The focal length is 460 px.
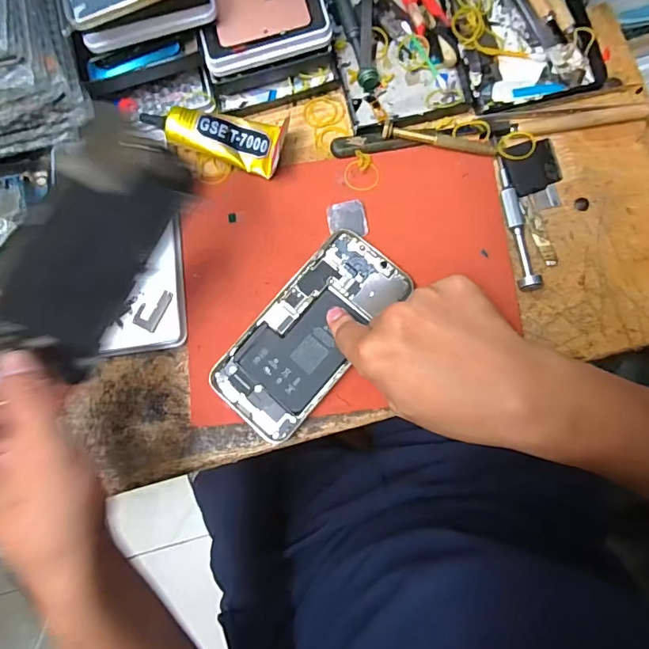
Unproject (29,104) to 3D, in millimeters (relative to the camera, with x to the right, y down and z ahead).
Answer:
(-211, -157, 330)

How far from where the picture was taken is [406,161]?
1.215 ft

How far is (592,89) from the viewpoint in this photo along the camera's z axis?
0.372 m

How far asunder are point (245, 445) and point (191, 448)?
0.138 feet

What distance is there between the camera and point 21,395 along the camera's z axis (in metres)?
0.253

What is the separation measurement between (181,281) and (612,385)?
302 millimetres

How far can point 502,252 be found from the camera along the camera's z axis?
358 millimetres

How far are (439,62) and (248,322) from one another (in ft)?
0.870

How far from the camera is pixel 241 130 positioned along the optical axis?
37.5 centimetres

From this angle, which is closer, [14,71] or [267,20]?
[14,71]

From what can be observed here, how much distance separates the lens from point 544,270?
35.7 centimetres

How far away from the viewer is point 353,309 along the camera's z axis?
1.139 ft

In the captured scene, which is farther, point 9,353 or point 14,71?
point 14,71

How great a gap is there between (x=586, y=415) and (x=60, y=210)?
298mm

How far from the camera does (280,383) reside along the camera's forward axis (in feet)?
1.132

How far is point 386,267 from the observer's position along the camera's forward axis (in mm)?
355

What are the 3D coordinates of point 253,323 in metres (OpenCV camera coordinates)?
(-0.055, -0.001, 0.356)

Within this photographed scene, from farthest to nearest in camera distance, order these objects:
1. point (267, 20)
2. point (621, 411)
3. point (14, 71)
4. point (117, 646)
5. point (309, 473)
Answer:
point (309, 473) → point (267, 20) → point (14, 71) → point (117, 646) → point (621, 411)

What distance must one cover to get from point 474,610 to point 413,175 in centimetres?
32.3

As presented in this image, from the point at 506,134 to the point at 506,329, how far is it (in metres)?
0.195

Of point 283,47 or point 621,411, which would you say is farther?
point 283,47

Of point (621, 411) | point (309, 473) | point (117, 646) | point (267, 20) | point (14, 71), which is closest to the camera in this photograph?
point (621, 411)

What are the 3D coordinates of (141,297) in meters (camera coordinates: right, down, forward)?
(-0.149, -0.022, 0.376)
